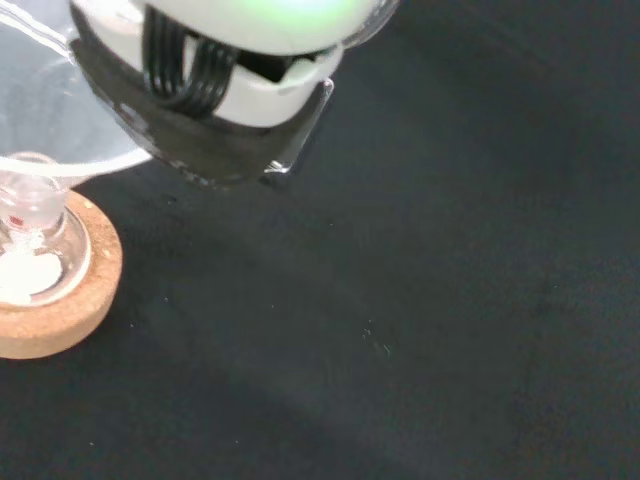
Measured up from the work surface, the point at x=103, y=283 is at 27 millimetres.
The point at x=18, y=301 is 30 millimetres above the work surface.
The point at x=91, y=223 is 28 millimetres above the work surface.
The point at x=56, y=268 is 37 millimetres above the work surface.
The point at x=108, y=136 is 122 millimetres above the work surface.
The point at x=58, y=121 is 109 millimetres above the work surface.
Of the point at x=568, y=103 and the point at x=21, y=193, the point at x=568, y=103 is lower.
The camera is 306 millimetres above the work surface.
